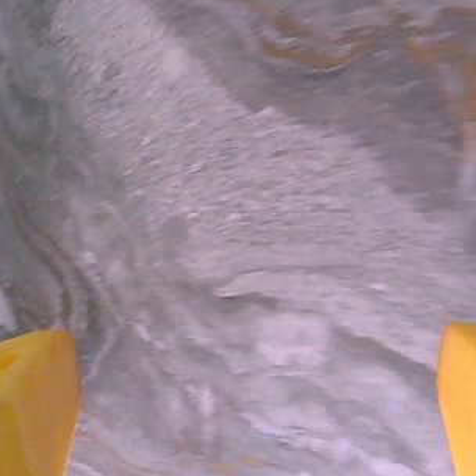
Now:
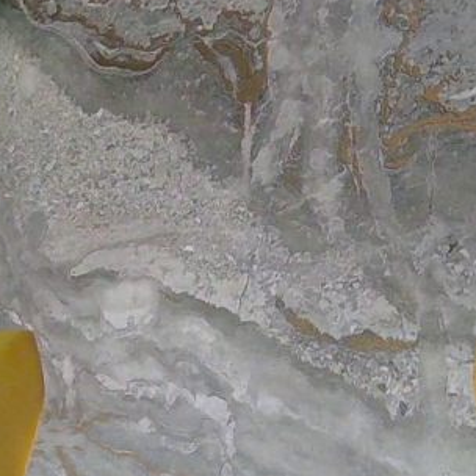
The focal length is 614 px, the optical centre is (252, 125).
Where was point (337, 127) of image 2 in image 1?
out of view
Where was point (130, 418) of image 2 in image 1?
[285, 469]
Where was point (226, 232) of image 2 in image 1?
[432, 274]
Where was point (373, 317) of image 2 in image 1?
out of view
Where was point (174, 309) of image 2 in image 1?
[353, 354]
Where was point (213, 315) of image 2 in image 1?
[407, 370]
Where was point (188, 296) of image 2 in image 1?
[374, 343]
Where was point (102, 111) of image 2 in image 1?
[269, 111]
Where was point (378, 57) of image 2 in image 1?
out of view
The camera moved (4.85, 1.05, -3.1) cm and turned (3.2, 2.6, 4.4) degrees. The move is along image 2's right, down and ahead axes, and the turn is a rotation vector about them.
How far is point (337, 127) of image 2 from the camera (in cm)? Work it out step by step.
In image 1: out of view, so can't triangulate
Estimated depth ≈ 16.7 cm
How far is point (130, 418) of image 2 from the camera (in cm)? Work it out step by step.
In image 1: (285, 469)
Lens distortion: small
Corrected for the turn = (285, 469) rotated by (-3.2, -2.6, -4.4) degrees = (286, 512)
Disparity in x = 286 - 130 = 156 px
Pixels from centre = 286 - 252 = 34 px
Depth = (focal length * move right - pixels from centre * move ahead) / disparity = (614 * 4.85 - 34 * (-3.1)) / 156 = (2977.9 - (-105.4)) / 156 = 3083.3 / 156 = 19.8 cm
